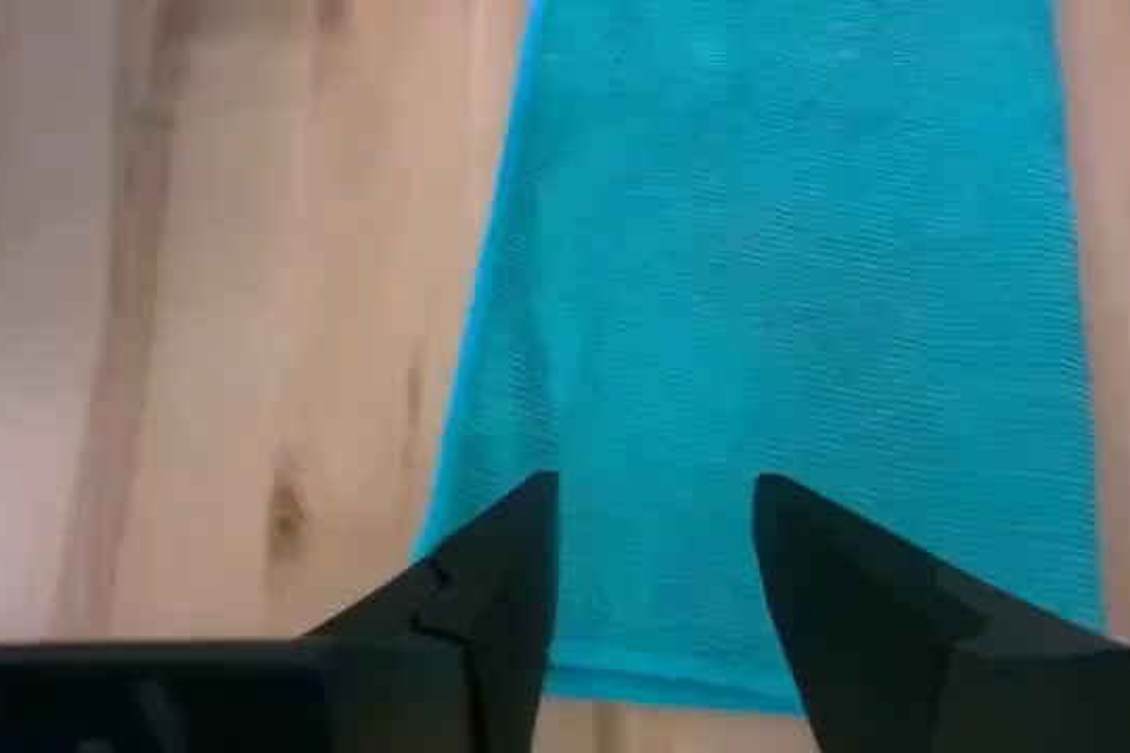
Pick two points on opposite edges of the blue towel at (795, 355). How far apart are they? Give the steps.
True size ~ 15.2 cm
Edges: (463, 355), (1082, 355)
Size in the image = 1082 - 463 = 619 px
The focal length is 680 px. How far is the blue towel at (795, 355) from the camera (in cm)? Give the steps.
Depth = focal length * true size / size in the image = 680 * 15.2 / 619 = 16.7 cm
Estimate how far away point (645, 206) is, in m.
0.17
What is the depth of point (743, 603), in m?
0.15
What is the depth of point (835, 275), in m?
0.17
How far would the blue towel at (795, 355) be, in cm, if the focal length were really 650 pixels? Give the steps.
Depth = focal length * true size / size in the image = 650 * 15.2 / 619 = 16.0 cm
